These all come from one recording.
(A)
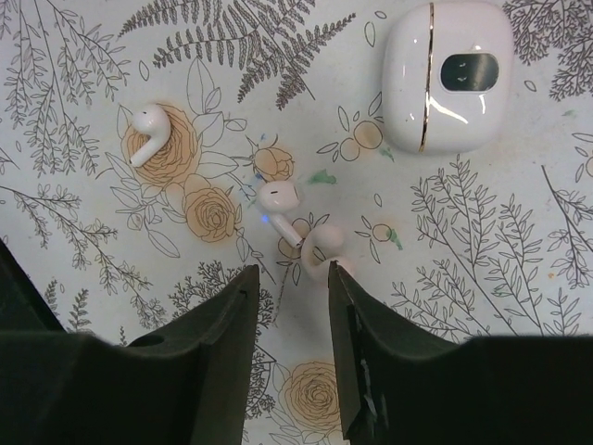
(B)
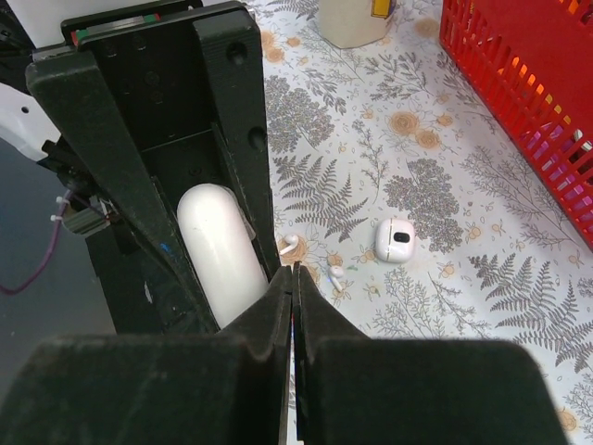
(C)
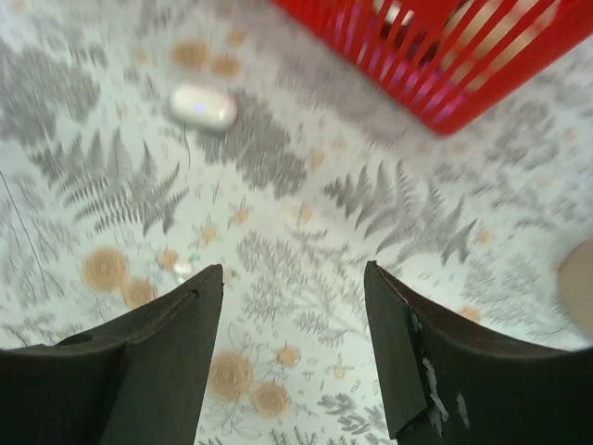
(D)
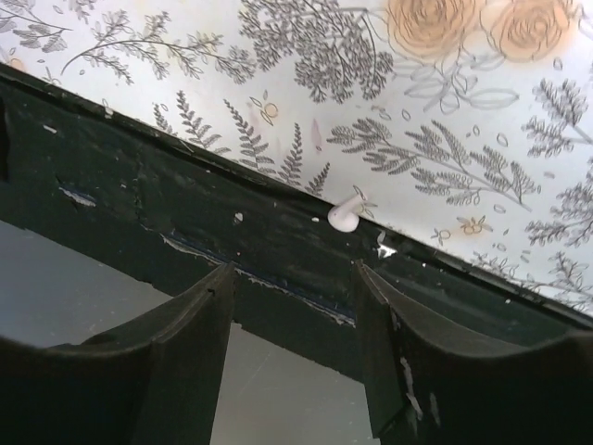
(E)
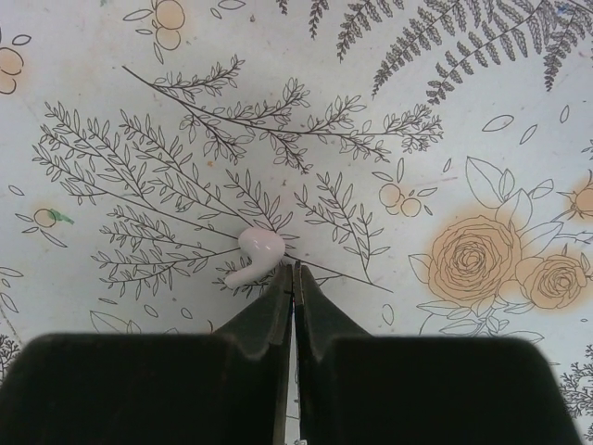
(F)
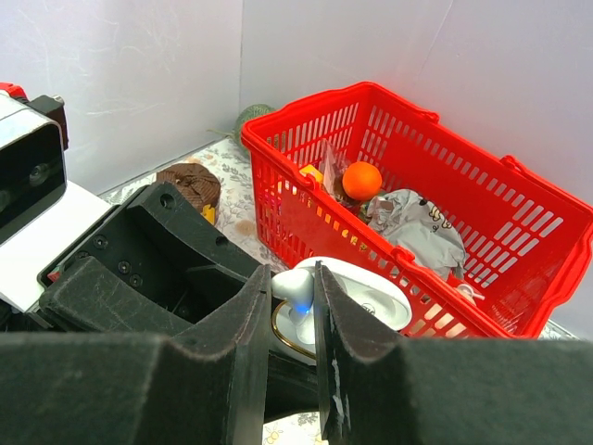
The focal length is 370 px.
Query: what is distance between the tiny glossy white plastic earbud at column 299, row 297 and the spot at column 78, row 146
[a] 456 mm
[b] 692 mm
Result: [b]
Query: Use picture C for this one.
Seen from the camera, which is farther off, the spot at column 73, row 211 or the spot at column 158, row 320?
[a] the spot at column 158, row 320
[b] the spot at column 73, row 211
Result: [b]
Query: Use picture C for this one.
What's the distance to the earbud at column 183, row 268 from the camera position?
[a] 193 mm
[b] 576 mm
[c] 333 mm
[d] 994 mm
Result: [c]
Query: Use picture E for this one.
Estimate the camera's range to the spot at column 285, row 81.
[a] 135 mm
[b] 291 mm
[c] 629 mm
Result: [a]
